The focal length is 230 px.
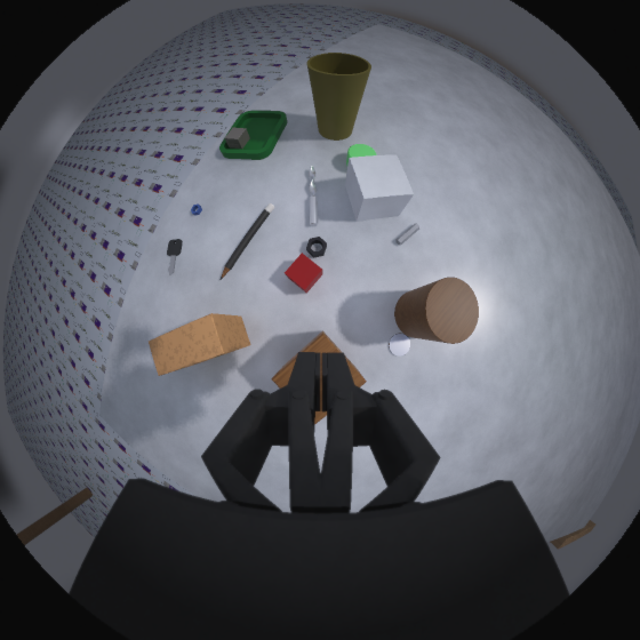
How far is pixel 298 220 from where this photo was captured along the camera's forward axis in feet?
0.795

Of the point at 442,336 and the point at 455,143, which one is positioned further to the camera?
the point at 455,143

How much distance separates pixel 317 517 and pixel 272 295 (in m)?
0.227

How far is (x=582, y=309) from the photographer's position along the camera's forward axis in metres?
0.235

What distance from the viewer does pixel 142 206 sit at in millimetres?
1044

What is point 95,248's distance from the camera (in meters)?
1.047

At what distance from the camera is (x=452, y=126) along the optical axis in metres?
0.242

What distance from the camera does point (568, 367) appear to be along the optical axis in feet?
0.767

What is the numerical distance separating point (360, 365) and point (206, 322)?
0.157m

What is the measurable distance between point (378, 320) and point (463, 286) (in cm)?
9.9

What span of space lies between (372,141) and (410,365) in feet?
0.964

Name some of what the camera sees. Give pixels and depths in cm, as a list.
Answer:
- pen [247, 239]: 23.4 cm
- cylinder [439, 311]: 16.0 cm
- coin [399, 344]: 23.7 cm
- cube [304, 272]: 21.5 cm
- box [198, 342]: 16.8 cm
- nut [316, 241]: 23.6 cm

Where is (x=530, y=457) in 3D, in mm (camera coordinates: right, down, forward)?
(371, 243, 233)

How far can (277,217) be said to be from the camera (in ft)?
0.796

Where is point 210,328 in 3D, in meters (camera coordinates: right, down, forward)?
(-0.086, 0.007, 0.168)

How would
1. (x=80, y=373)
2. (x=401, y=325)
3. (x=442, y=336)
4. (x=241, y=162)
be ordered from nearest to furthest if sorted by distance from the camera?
(x=442, y=336) < (x=401, y=325) < (x=241, y=162) < (x=80, y=373)

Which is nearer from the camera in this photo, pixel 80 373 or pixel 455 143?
pixel 455 143

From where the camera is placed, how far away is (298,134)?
0.244 meters
